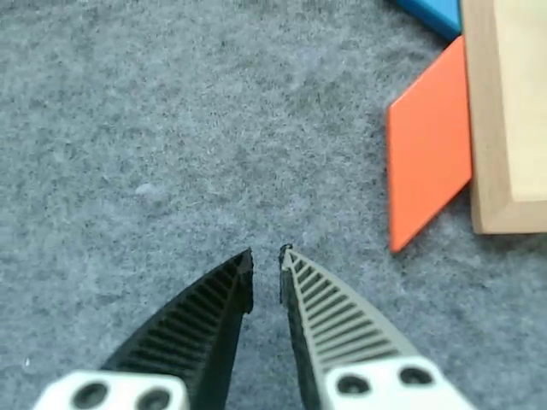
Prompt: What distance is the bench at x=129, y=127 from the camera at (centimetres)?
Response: It's about 15.5 centimetres away.

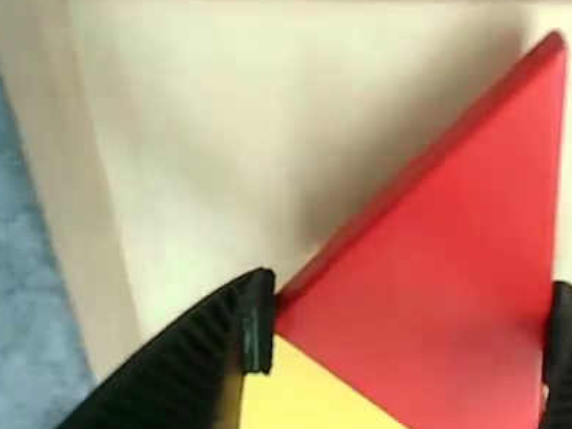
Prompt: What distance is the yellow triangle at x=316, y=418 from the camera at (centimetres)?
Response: It's about 14.4 centimetres away.

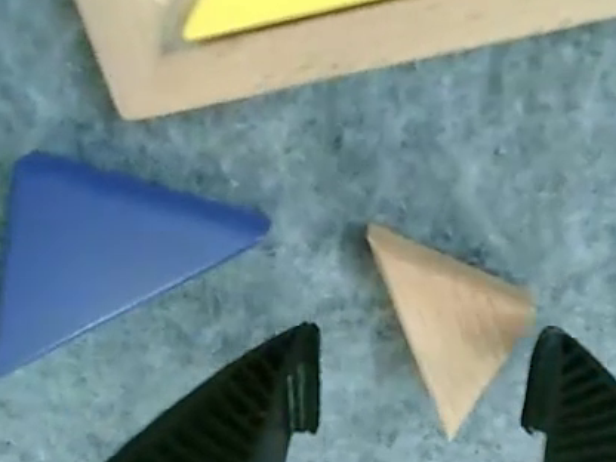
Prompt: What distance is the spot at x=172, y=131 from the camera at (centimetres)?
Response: It's about 12.5 centimetres away.

